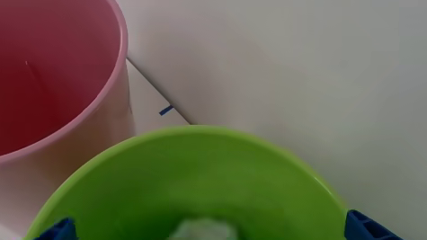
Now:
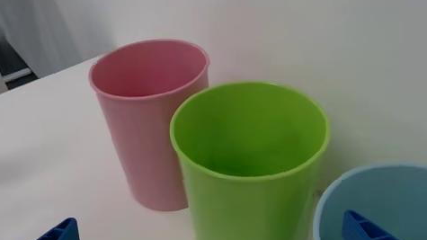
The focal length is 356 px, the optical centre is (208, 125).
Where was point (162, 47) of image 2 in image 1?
out of view
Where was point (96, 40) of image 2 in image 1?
out of view
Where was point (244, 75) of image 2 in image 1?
[198, 34]
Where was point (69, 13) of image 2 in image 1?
out of view
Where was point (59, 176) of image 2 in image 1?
out of view
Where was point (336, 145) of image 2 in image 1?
[340, 194]
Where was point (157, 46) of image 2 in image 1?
out of view
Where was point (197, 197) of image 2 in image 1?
out of view
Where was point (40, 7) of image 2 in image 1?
out of view
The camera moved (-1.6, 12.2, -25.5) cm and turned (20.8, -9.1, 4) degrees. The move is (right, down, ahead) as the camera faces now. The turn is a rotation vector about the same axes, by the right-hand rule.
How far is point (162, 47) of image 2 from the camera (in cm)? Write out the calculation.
Same point in image 1: out of view, so can't triangulate
Depth: about 55.1 cm
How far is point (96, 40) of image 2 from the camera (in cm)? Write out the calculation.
Same point in image 1: out of view, so can't triangulate
Depth: about 111.2 cm
